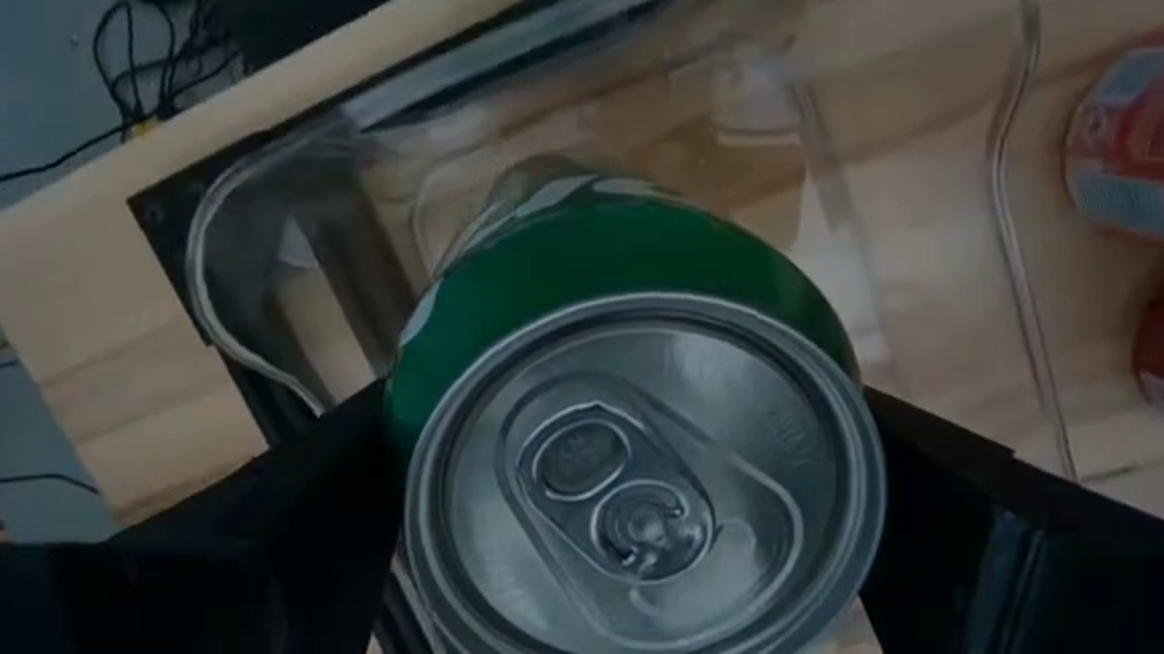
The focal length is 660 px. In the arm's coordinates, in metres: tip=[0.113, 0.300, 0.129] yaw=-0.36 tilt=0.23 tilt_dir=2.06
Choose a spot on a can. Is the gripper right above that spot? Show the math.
Can: pixel (622, 432)
Going straight down, the gripper lands at: (595, 410)
Error right in the picture: about 0.006 m
Error up in the picture: about 0.010 m, ignoring height (the point only appears below the landing spot because of the viewpoint)
Picture right, in the arm's axes = (cos(yaw), sin(yaw)) = (cos(-0.36), sin(-0.36)) = (0.936, -0.352)
Picture up, in the arm's axes = (-sin(yaw), cos(yaw)) = (0.352, 0.936)
Move = error right * picture right + error up * picture up = 0.006 * (0.936, -0.352) + 0.010 * (0.352, 0.936) = (0.009, 0.007) m
New position = tip + move = (0.113, 0.300) + (0.009, 0.007) = (0.122, 0.307) m
Distance to move = sqrt(0.009^2 + 0.007^2) = 0.011 m
Lined up (within 0.02 m)? 0.011 < 0.02, so yes
